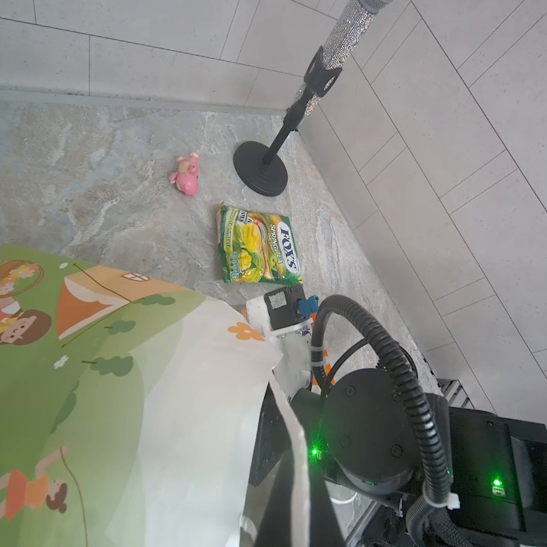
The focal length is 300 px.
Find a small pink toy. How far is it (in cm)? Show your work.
Pixel: (184, 177)
Endpoints: (183, 192), (184, 157)
Span in pixels = √((184 - 183)² + (192 - 157)²) = 35 px
Real span ≈ 5.5 cm
Distance = focal length · real span / span in pixels = 300 · 5.5 / 35 = 47.1 cm
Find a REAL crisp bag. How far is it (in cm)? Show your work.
Pixel: (257, 244)
Endpoints: (259, 213), (259, 281)
Span in pixels = 281 - 213 = 68 px
Real span ≈ 11.6 cm
Distance = focal length · real span / span in pixels = 300 · 11.6 / 68 = 51.2 cm
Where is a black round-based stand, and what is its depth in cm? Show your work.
Pixel: (263, 177)
Endpoints: (245, 183), (276, 154)
Span in pixels = √((276 - 245)² + (183 - 154)²) = 42 px
Real span ≈ 8.5 cm
Distance = focal length · real span / span in pixels = 300 · 8.5 / 42 = 60.7 cm
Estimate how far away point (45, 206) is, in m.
0.38
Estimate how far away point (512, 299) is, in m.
0.59
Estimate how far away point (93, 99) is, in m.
0.47
